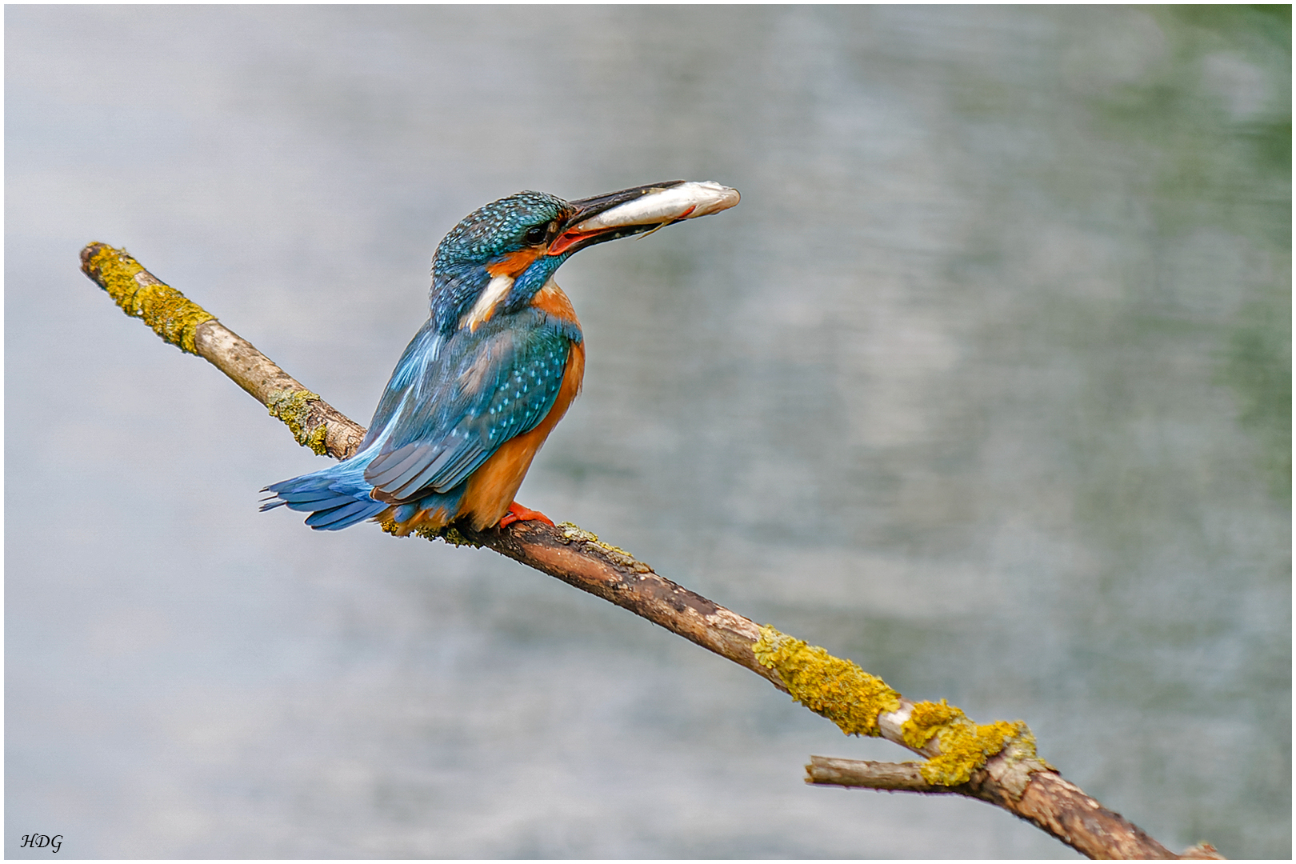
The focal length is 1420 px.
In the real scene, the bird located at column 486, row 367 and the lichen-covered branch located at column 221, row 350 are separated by 11 centimeters, point to point.
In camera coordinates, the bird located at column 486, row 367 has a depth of 40 centimeters.
